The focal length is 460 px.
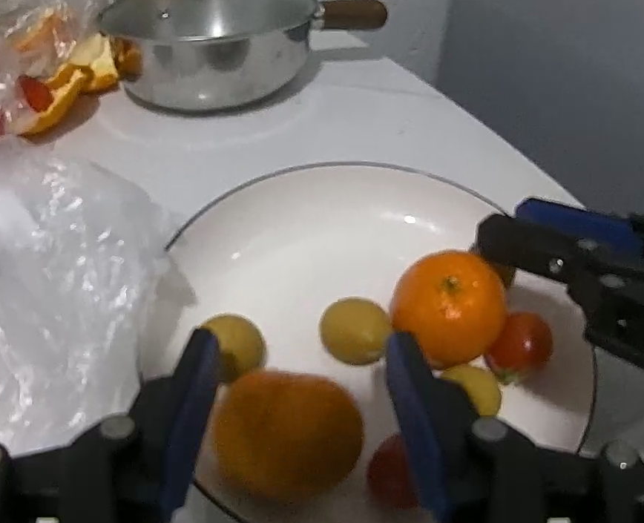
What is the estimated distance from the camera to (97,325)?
144mm

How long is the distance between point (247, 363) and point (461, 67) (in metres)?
0.516

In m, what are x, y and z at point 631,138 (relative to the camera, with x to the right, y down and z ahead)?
(0.319, -0.119, 0.375)

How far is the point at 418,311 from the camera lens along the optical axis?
157mm

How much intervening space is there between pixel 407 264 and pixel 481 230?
0.169 feet

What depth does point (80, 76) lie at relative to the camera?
0.922 feet

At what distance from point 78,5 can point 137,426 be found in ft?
1.295

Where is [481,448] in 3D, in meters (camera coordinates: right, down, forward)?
(0.029, 0.034, 0.074)

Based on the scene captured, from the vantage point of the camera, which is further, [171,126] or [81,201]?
[171,126]

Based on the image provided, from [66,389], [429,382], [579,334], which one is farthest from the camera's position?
[579,334]

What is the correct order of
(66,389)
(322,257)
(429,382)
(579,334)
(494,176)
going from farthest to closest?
(494,176) → (322,257) → (579,334) → (66,389) → (429,382)

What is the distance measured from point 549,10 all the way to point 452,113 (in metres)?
0.204

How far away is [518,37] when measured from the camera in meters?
0.433

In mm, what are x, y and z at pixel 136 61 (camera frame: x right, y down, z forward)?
(-124, -134, 265)

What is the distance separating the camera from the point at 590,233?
163mm

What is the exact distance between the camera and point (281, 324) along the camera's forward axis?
0.611 ft

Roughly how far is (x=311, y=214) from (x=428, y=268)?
7.5cm

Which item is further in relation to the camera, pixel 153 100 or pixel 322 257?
pixel 153 100

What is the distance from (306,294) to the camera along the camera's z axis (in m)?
0.198

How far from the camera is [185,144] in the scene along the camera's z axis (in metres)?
0.277

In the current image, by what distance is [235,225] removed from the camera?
19.9 centimetres

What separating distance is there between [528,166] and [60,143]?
0.330m

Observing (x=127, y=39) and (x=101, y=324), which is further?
(x=127, y=39)
